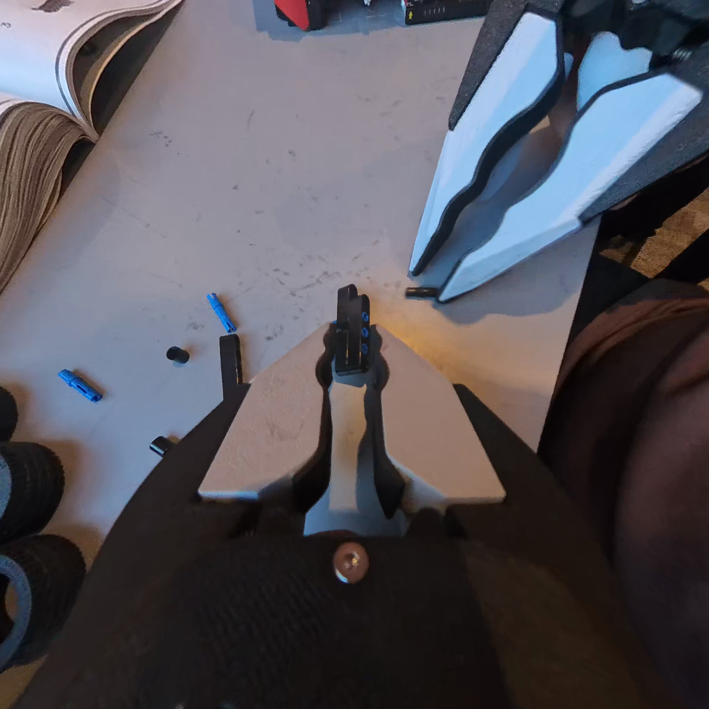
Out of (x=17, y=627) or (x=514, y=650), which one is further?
(x=17, y=627)

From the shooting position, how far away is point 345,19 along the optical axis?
0.734 ft

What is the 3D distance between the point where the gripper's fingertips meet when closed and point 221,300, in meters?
0.077

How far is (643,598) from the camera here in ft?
0.437

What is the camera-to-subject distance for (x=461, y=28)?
0.718ft

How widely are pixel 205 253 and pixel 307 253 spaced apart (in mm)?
60

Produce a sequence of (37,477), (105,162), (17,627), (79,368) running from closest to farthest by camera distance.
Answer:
(17,627) < (37,477) < (79,368) < (105,162)

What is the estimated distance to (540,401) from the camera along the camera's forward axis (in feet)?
0.488

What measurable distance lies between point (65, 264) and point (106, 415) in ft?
0.316

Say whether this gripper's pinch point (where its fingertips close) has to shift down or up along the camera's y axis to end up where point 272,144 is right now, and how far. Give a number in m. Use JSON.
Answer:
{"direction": "up", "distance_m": 0.122}

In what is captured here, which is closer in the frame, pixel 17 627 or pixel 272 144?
pixel 17 627

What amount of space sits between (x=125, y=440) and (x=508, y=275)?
0.219 m

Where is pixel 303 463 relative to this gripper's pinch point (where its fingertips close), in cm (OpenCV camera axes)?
(-1.2, 4.1, -8.2)

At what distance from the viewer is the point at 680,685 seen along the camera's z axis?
0.396ft

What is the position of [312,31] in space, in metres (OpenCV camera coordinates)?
(-0.031, -0.241, 0.221)

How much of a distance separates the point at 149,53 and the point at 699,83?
31.7 cm

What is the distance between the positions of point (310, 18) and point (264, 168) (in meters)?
0.128

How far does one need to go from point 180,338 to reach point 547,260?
0.685 feet

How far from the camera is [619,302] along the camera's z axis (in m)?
0.249

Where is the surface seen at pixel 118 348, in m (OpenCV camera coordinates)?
(-0.127, -0.003, 0.160)

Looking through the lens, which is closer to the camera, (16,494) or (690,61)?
(690,61)

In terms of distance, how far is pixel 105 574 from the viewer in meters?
0.052

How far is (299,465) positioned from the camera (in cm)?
7.0

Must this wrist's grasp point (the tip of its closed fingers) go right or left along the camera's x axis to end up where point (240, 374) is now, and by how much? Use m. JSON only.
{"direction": "left", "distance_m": 0.058}

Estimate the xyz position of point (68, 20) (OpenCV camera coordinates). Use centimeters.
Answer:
(-17.4, -20.3, 18.0)

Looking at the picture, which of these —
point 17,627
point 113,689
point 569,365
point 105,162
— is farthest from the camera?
point 569,365

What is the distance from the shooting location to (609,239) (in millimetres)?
891
